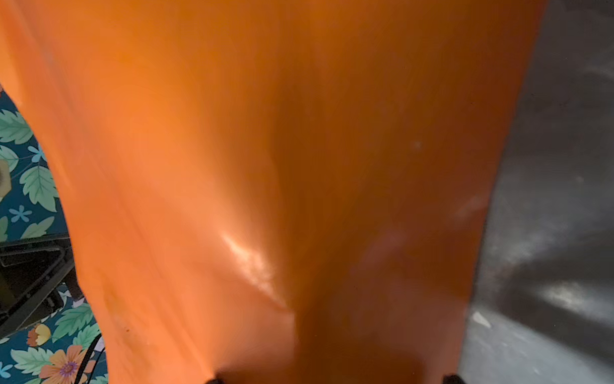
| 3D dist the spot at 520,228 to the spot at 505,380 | 0.050m. |
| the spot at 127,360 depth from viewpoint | 0.139m. |
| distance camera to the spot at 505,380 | 0.102m. |
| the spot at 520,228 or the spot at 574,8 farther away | The spot at 520,228. |
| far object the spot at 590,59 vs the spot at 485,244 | The spot at 485,244. |
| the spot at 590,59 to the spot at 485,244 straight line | 0.050m. |
